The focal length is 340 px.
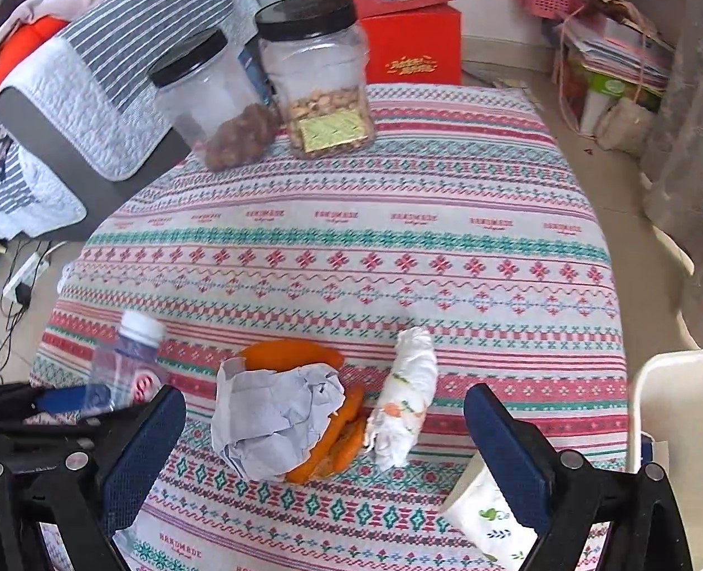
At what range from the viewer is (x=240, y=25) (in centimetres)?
69.1

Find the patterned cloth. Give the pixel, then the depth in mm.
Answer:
(382, 242), 293 mm

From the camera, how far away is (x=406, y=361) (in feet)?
0.695

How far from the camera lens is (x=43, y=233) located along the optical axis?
27.16 inches

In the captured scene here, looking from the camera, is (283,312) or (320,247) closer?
(283,312)

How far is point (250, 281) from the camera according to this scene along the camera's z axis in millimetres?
292

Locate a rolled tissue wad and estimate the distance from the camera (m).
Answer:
[402, 398], 0.197 m

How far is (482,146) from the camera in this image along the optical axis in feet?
1.088

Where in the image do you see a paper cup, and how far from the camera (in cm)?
(488, 521), 13.9 cm

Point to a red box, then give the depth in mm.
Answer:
(410, 42), 619 mm

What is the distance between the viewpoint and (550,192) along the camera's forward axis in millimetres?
291

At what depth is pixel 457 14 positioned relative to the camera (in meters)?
0.550

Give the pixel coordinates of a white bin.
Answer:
(694, 432)

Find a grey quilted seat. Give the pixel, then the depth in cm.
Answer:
[65, 97], 32.9 cm

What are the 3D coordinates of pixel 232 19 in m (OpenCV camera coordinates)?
(-0.294, -0.697, 0.655)

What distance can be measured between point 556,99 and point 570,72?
0.474 ft

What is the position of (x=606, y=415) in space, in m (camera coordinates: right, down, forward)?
(0.192, 0.094, 0.189)

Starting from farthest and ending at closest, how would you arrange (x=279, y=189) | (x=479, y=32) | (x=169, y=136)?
(x=479, y=32) > (x=169, y=136) > (x=279, y=189)

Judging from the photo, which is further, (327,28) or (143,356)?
(327,28)

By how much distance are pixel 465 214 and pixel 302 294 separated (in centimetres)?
16.2

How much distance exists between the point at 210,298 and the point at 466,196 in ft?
0.824

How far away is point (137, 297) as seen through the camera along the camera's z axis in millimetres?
303

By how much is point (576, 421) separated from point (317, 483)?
0.189m
